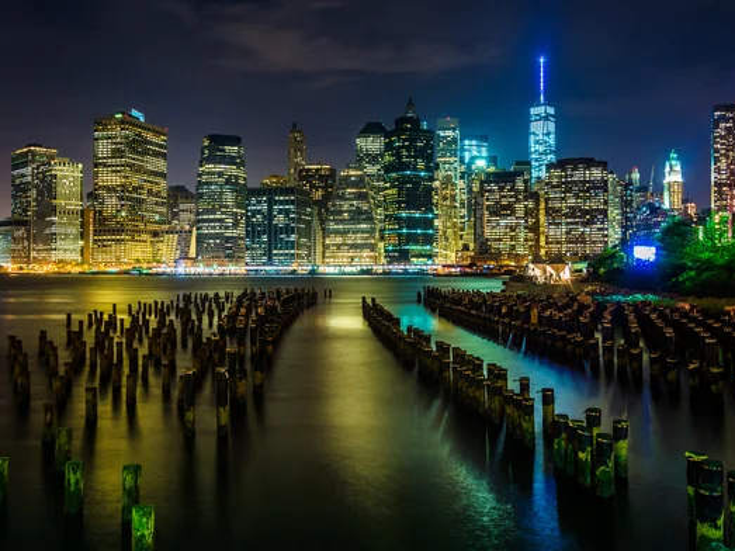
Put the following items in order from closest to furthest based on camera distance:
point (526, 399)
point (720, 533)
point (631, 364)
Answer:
1. point (720, 533)
2. point (526, 399)
3. point (631, 364)

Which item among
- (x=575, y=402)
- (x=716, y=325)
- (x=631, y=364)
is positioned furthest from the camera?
(x=716, y=325)

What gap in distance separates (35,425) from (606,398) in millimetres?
17357

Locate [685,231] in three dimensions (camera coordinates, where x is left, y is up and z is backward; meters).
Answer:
(-34.70, 4.83, -79.32)

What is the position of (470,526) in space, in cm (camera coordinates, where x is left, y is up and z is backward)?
(-187, -457, -1327)

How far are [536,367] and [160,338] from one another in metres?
17.6

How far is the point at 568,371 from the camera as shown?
2901cm

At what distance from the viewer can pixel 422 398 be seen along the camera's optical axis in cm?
2431

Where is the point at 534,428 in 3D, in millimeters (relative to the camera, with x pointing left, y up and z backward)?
(-4186, -3817, -18214)

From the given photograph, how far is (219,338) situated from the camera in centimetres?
3201

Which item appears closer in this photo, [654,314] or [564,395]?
[564,395]

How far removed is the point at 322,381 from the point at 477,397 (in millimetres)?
8961

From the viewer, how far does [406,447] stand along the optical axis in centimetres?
1855

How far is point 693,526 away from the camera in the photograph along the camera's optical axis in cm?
1296

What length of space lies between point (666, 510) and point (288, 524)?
7.09 meters

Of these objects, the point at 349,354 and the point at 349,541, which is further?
the point at 349,354

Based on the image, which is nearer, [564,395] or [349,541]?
[349,541]

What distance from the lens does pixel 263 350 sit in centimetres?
3284

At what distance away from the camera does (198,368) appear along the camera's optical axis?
2743cm

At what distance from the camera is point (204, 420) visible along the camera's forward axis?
21.0 meters

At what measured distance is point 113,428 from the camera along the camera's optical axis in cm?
2028

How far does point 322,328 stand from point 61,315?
86.1 feet

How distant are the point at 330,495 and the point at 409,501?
1659mm
